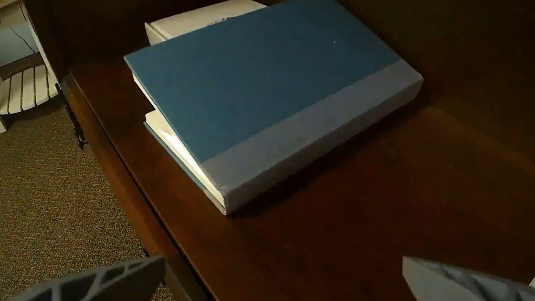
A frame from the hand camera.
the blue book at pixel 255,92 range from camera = 30.5 centimeters.
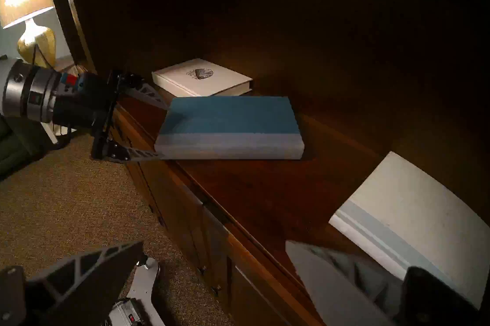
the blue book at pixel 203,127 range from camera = 36.1 centimeters.
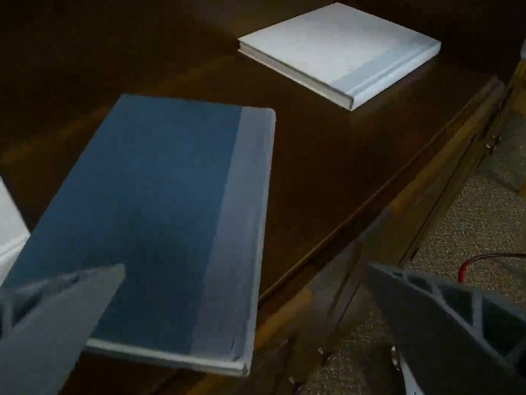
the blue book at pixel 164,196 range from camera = 27.5 centimeters.
